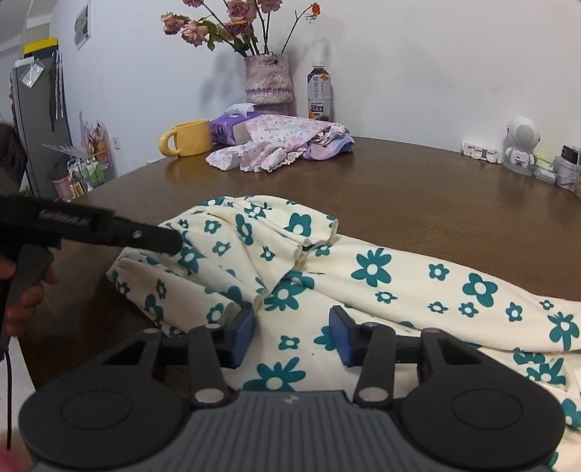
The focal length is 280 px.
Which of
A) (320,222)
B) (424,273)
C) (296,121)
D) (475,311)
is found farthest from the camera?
(296,121)

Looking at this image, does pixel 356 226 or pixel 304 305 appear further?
pixel 356 226

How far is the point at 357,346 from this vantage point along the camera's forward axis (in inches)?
3.60

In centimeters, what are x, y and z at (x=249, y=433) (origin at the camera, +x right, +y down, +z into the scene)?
(-0.8, 3.8, 4.3)

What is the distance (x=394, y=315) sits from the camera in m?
0.155

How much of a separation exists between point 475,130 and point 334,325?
687mm

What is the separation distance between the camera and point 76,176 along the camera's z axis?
1527 millimetres

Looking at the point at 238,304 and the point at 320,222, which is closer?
the point at 238,304

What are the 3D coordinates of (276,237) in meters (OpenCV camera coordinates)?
(-0.010, 0.001, 0.203)

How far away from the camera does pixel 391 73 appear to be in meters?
0.605

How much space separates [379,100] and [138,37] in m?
1.241

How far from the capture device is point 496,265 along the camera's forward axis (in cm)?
20.7

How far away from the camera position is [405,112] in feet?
2.090

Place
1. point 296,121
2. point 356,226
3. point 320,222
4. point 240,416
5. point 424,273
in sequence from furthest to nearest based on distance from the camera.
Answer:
1. point 296,121
2. point 356,226
3. point 320,222
4. point 424,273
5. point 240,416

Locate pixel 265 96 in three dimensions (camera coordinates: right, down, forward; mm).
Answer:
(-69, -383, 700)

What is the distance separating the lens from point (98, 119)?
152.1 centimetres

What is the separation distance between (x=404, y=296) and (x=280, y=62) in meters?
0.721

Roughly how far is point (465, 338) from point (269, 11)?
758 mm

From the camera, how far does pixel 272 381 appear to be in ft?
0.419

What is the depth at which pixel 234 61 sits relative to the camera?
0.827 metres

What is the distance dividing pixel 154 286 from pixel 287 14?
2.789ft

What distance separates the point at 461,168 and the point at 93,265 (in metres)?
0.613

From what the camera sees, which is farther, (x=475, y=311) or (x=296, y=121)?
(x=296, y=121)
